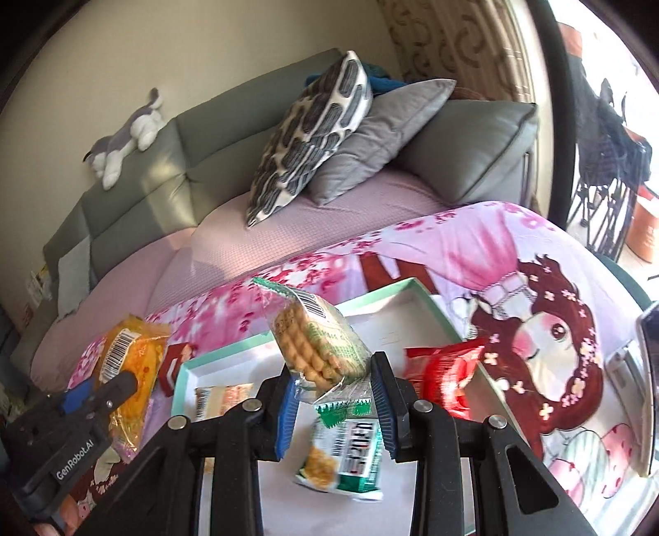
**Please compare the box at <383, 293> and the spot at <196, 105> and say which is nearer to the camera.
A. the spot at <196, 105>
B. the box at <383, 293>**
B

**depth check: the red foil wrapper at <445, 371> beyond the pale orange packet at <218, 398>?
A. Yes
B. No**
B

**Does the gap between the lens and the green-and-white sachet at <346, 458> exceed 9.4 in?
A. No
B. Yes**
A

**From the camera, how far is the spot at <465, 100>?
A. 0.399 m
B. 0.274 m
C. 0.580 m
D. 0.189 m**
A

